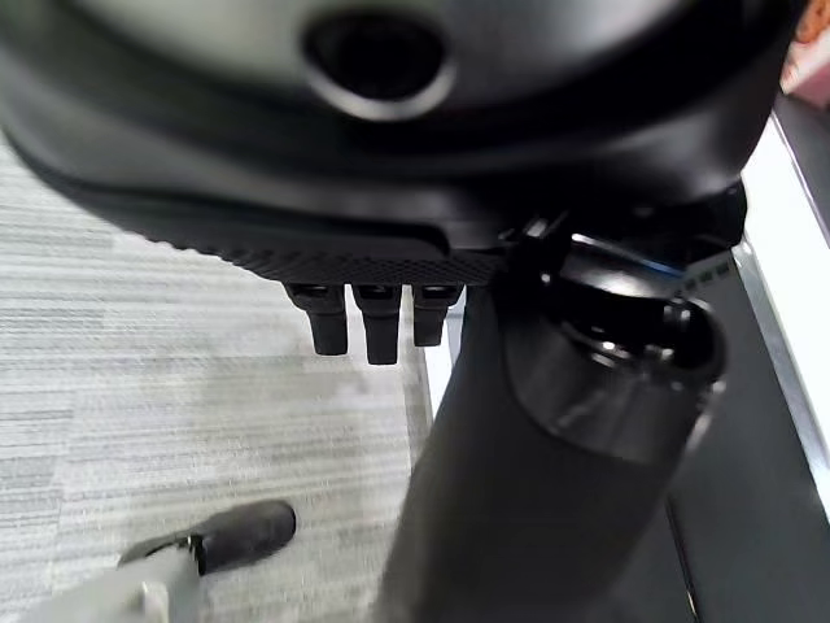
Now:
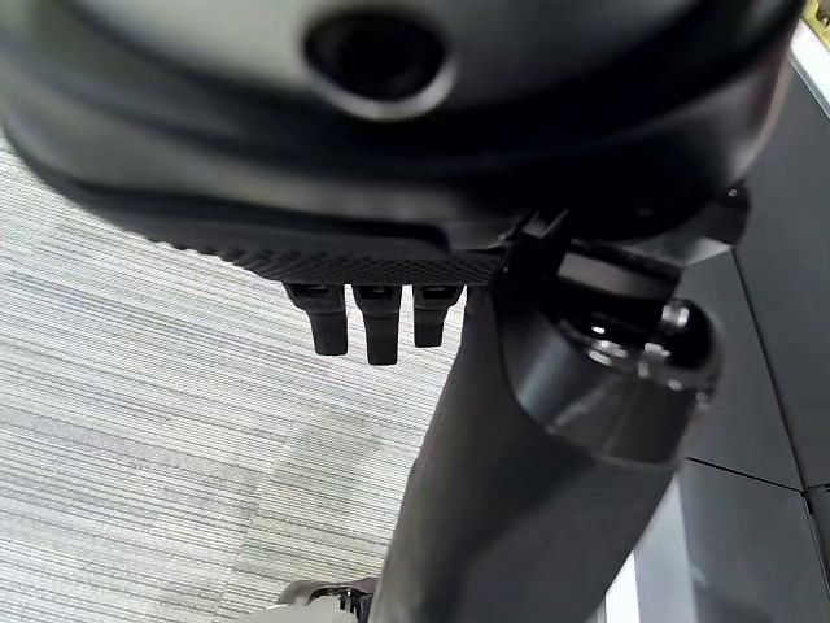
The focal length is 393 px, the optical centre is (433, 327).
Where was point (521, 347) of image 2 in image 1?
on the gripper
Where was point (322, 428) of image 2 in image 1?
[155, 405]
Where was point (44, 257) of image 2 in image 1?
out of view
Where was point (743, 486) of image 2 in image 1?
hidden
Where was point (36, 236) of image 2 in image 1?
out of view
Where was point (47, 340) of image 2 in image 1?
out of view
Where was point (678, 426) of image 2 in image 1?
on the gripper
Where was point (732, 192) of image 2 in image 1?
on the gripper
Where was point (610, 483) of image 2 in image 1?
on the gripper
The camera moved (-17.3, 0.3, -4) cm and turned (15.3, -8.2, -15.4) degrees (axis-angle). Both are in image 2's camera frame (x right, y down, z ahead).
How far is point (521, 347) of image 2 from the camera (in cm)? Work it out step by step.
In image 1: it moves with the camera, so can't triangulate
Depth ≈ 7.5 cm
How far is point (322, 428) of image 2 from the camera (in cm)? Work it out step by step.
In image 1: (155, 405)
Lens distortion: small
With the camera's turn undone = (155, 405) rotated by (-15.3, 8.2, 15.4) degrees = (194, 438)
Shift in x = 194 - 322 = -128 px
Pixels from centre = 194 - 433 = -239 px
Depth = (focal length * move right - pixels from centre * move ahead) / shift = (393 * (-17.3) - (-239) * (-4)) / (-128) = (-6798.9 - 956) / (-128) = -7754.9 / (-128) = 60.6 cm
